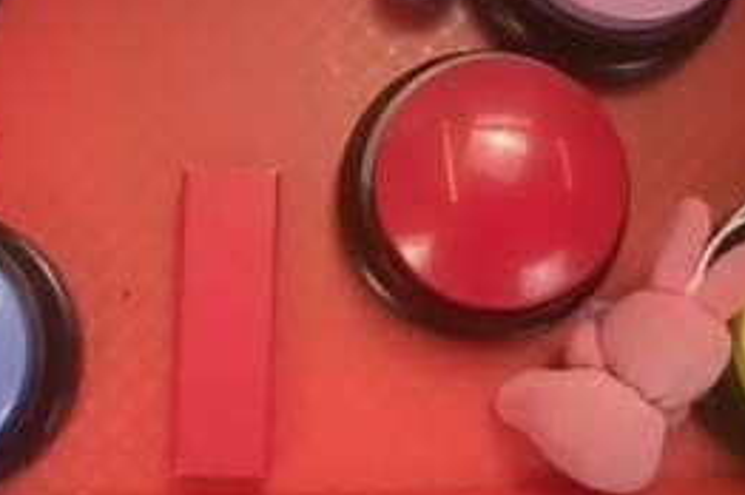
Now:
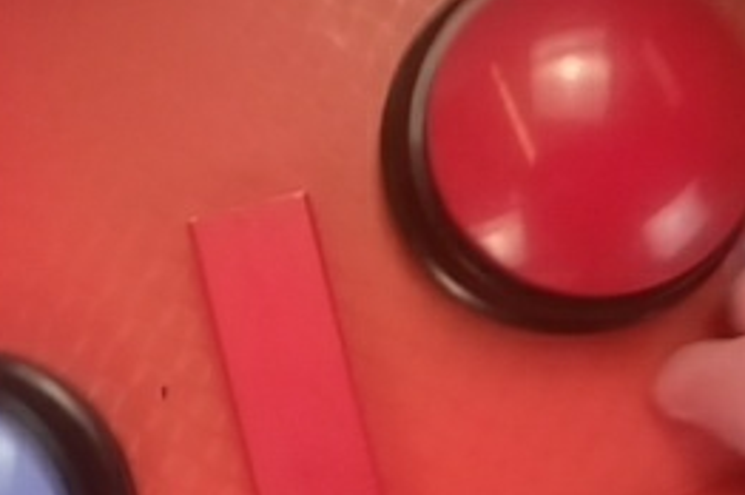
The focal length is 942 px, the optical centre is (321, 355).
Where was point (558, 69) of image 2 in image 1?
[491, 138]
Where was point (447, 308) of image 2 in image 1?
[360, 292]
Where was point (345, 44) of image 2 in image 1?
[339, 72]
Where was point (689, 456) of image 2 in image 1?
[509, 454]
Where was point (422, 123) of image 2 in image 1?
[377, 147]
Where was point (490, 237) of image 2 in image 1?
[406, 247]
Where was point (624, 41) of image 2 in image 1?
[543, 131]
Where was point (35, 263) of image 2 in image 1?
[54, 167]
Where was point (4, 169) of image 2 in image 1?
[51, 89]
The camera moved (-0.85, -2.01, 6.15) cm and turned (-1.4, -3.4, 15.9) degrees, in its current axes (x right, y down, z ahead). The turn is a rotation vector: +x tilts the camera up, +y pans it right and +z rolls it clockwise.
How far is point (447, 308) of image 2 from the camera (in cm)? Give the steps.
Same point in image 1: (360, 292)
Lens distortion: small
Without the rotation = (360, 292) rotated by (1.4, 3.4, -15.9) degrees = (394, 253)
Disparity in y = 253 - 308 = -55 px
Pixels from centre = 253 - 355 = -102 px
Depth = (focal length * move down - pixels from centre * move ahead) / disparity = (942 * (-2.01) - (-102) * 6.15) / (-55) = (-1893.42 - (-627.3)) / (-55) = -1266.12 / (-55) = 23.0 cm
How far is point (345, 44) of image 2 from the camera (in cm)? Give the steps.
Same point in image 1: (339, 72)
Lens distortion: small
Without the rotation = (339, 72) rotated by (1.4, 3.4, -15.9) degrees = (313, 45)
Disparity in x = 313 - 345 = -32 px
Pixels from centre = 313 - 321 = -8 px
Depth = (focal length * move right - pixels from centre * move ahead) / disparity = (942 * (-0.85) - (-8) * 6.15) / (-32) = (-800.7 - (-49.2)) / (-32) = -751.5 / (-32) = 23.5 cm
